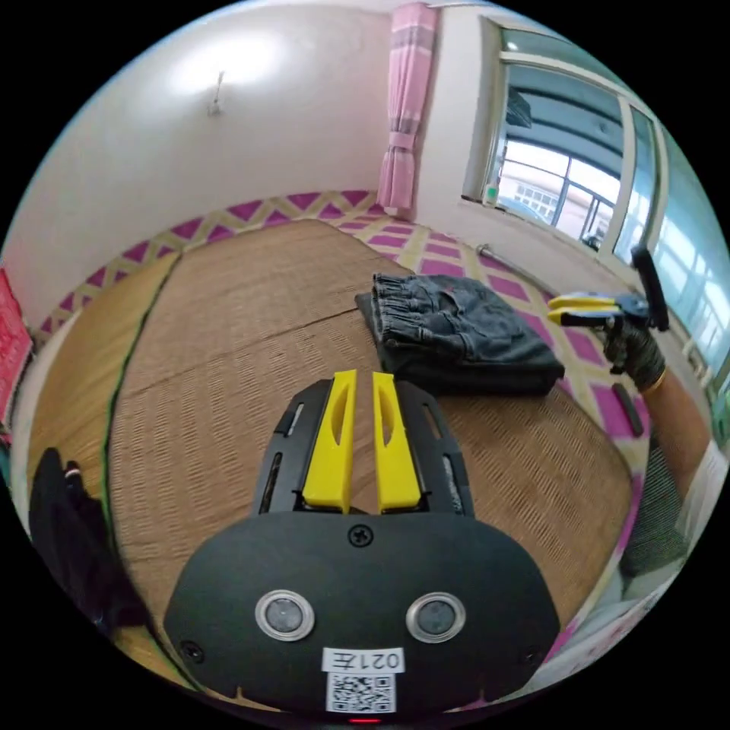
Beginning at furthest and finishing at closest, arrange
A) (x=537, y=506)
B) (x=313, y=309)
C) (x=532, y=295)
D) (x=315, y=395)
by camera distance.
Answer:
1. (x=532, y=295)
2. (x=313, y=309)
3. (x=537, y=506)
4. (x=315, y=395)

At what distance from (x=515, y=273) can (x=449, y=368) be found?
78.2 centimetres

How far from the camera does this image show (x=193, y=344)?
356 mm

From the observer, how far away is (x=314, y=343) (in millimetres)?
371

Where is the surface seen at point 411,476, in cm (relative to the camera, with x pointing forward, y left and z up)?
(6.8, -1.4, -3.6)

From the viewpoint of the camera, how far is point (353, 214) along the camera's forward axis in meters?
1.225

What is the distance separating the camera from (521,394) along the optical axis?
318mm

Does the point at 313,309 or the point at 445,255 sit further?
the point at 445,255

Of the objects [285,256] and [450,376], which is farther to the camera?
[285,256]

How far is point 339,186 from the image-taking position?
109.7 centimetres

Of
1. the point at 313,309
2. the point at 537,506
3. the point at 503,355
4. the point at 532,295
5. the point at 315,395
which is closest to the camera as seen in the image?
the point at 315,395

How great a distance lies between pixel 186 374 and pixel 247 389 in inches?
5.77

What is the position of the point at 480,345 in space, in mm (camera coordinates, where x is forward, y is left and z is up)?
(324, -184, 41)

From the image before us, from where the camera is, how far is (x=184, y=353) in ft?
1.113

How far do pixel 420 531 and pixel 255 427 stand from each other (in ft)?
0.899

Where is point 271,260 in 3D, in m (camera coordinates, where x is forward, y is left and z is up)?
(0.637, 0.336, 0.379)

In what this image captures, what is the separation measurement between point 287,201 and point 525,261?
4.439ft

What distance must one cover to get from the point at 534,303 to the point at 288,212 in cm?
140.1

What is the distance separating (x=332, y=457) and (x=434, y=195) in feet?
4.622

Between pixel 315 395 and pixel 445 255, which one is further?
pixel 445 255

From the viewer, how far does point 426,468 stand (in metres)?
0.070

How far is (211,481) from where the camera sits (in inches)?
8.05

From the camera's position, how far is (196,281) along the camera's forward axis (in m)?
0.553
